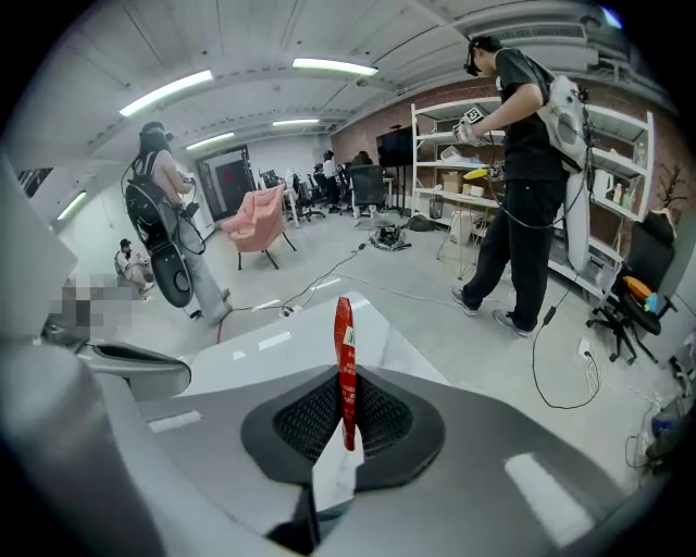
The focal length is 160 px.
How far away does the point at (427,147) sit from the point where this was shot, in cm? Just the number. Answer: 232
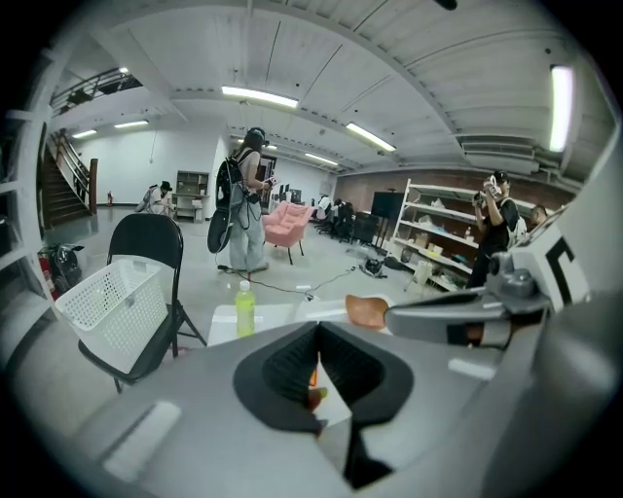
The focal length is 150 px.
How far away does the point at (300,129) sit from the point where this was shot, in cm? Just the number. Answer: 336
